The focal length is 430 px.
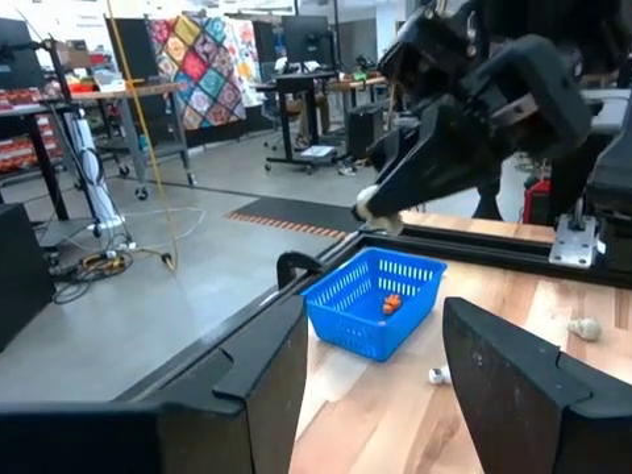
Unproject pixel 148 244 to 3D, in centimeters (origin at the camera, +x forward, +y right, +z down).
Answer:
(311.0, -119.5, 5.2)

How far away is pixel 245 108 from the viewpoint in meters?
5.91

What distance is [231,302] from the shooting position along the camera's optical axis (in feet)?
7.38

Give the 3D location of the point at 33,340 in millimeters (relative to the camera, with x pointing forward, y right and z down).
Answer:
(2123, -1369, 503)

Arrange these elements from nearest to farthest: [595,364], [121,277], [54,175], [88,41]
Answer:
1. [595,364]
2. [121,277]
3. [54,175]
4. [88,41]

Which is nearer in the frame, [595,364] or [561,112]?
[561,112]

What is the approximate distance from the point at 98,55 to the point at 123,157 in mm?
1085

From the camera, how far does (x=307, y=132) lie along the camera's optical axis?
188.87 inches

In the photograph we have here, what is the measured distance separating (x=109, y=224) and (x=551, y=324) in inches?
136.09

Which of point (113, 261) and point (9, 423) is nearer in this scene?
point (9, 423)

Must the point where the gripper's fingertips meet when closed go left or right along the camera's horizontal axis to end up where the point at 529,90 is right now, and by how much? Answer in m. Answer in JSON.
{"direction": "right", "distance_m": 0.090}

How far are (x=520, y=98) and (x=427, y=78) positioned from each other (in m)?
0.09

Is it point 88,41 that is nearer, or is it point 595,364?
point 595,364

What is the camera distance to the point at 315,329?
0.48 m

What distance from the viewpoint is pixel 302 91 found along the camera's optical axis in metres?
4.30

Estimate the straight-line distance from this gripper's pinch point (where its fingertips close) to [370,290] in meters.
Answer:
0.46

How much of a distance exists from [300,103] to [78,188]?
240.2cm

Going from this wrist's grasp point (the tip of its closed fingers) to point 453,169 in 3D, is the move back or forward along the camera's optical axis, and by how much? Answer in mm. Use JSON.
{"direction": "forward", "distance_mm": 146}

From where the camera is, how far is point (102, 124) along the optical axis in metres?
4.79

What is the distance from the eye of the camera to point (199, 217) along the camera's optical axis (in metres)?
3.54

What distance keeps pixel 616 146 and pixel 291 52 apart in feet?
13.30

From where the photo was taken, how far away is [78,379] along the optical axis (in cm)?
180.3

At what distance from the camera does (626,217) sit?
490 mm

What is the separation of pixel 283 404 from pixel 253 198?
3814 mm

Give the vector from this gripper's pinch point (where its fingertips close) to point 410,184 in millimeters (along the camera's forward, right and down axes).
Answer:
(144, 41, -51)

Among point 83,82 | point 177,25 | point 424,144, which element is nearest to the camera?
point 424,144

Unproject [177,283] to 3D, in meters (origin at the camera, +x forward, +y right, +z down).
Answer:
(2.507, -0.799, 0.271)
